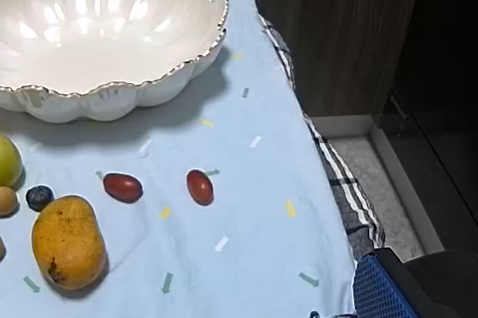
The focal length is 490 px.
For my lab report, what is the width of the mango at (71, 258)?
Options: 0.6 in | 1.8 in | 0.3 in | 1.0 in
1.8 in
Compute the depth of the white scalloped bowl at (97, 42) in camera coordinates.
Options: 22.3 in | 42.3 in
22.3 in
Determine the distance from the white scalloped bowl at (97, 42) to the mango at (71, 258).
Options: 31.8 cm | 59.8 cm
31.8 cm
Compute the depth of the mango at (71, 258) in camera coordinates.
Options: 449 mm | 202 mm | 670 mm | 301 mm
301 mm
